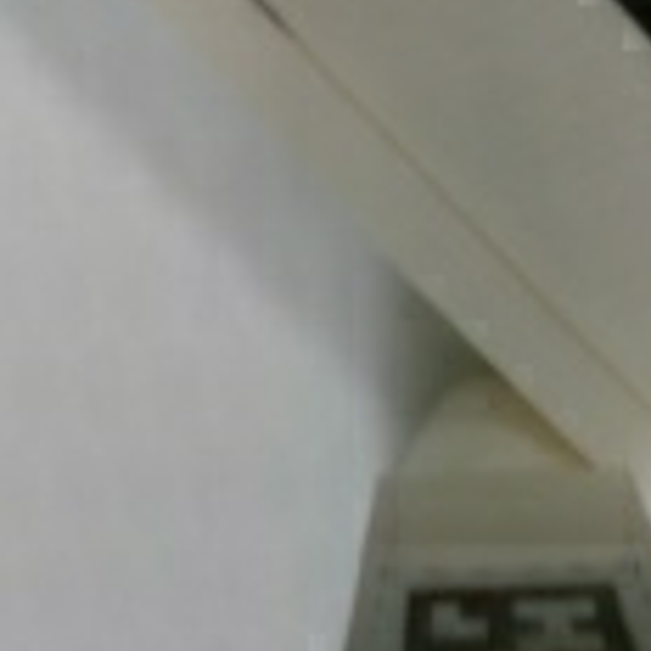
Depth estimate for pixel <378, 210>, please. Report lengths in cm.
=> About 10.7 cm.
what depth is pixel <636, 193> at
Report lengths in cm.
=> About 10.3 cm.
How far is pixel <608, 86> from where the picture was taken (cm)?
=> About 10.2 cm.
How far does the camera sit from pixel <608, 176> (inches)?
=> About 4.0 in.
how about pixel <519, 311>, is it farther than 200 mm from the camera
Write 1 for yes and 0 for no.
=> 0
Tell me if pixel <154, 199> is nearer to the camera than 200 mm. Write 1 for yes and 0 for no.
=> 1
